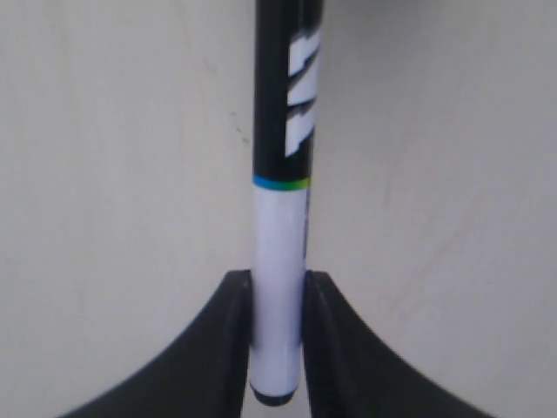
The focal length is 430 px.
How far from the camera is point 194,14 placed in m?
0.145

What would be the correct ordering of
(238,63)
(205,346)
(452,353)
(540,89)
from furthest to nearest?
(452,353) > (238,63) > (540,89) > (205,346)

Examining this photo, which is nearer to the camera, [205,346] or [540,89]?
[205,346]

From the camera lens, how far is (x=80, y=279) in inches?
8.57

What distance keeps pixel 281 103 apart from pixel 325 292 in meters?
0.046

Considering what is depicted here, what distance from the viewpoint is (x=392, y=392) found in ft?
0.214

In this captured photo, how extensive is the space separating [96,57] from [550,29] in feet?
0.492

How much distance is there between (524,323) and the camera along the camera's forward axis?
0.536 feet

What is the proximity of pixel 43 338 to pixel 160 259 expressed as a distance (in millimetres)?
107

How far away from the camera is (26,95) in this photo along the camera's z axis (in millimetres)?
177

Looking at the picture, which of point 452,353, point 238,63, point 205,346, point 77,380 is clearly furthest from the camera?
point 77,380

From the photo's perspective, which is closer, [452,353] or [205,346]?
[205,346]

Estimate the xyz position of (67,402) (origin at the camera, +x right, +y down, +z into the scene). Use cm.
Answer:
(-13.1, 13.3, 27.0)

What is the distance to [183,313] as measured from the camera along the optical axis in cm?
20.9

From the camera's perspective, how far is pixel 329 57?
14.0 cm

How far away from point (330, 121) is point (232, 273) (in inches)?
2.58

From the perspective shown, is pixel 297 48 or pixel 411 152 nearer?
pixel 297 48

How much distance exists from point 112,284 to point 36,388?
0.395 ft

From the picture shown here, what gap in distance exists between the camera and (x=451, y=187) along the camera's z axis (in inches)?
5.83

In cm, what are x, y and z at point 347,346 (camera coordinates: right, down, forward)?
(1.3, 2.9, 8.0)

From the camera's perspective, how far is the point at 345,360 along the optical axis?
2.94 inches

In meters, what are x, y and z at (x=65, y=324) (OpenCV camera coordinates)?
(-0.115, 0.073, 0.236)

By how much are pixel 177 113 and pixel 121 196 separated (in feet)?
0.164
